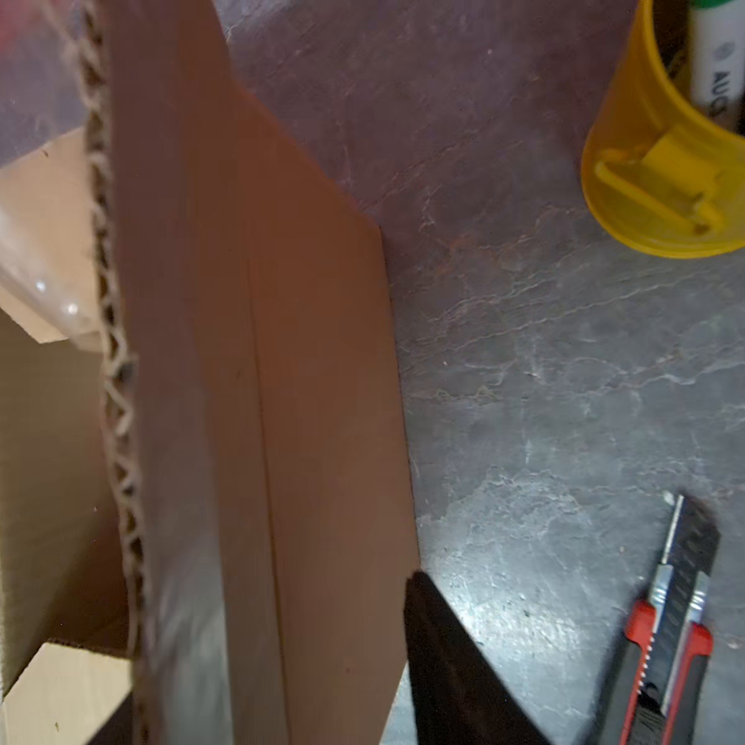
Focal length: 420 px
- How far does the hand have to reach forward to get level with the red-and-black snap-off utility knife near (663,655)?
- 55 mm.
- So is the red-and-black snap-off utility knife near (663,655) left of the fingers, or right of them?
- Right.
